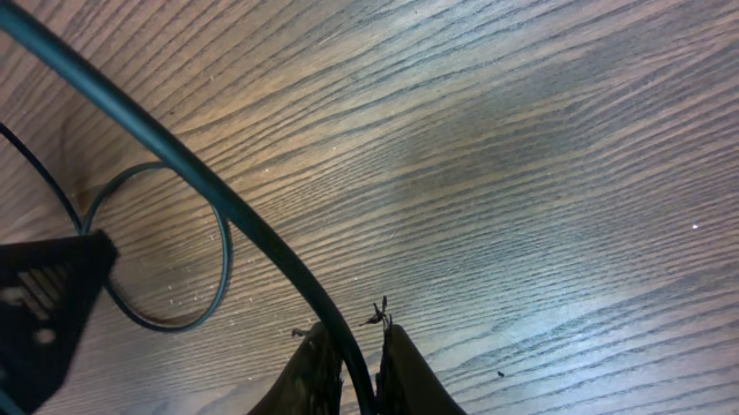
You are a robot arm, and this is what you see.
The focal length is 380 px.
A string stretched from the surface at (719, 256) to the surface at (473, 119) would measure 12.1 cm.
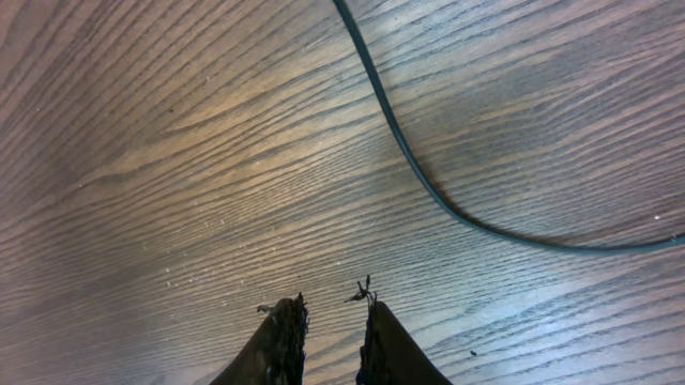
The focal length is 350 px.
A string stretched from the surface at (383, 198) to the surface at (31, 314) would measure 33.3 cm.
